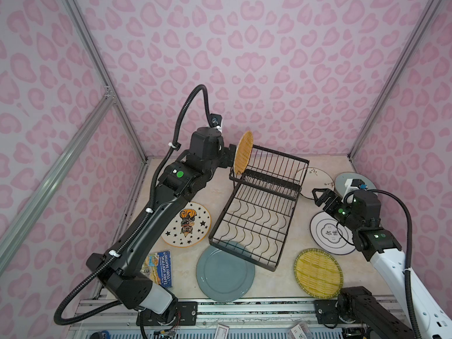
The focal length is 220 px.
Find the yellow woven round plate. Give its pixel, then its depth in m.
(319, 274), 0.823 m
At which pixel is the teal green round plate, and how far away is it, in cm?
(230, 279), 81.4 cm
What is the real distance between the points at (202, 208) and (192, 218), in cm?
6.2
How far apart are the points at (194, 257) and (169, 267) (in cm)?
10.2
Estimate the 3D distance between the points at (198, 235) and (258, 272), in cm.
28.2
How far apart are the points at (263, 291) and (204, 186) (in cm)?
53.0
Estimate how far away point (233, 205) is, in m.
1.02
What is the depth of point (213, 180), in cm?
112.6
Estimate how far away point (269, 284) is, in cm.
81.0
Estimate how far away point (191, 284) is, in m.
0.81
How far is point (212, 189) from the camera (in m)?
1.09
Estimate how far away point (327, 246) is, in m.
0.89
